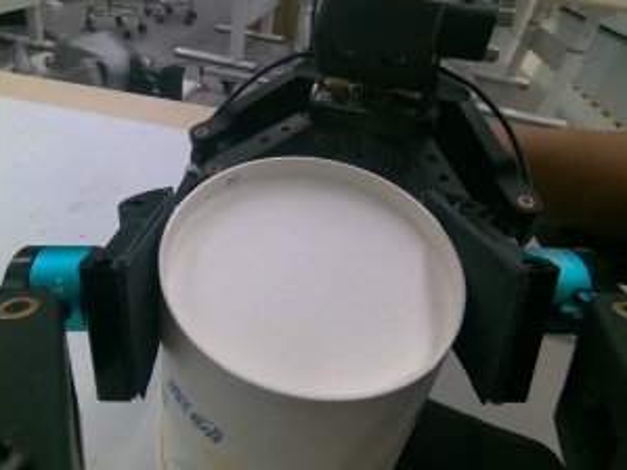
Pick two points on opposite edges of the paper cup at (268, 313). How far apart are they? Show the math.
Physical size ≈ 5.1 cm
Endpoints: (164, 313), (462, 313)
Size in pixels = 462 − 164 = 298 px
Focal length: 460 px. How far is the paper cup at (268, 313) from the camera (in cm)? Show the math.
Distance = focal length × physical size ÷ size in pixels = 460 × 5.1 ÷ 298 = 7.9 cm
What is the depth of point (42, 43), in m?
2.458
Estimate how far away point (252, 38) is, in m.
3.157
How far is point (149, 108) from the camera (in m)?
0.534
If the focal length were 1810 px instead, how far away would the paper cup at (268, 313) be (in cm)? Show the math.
Distance = focal length × physical size ÷ size in pixels = 1810 × 5.1 ÷ 298 = 31.0 cm
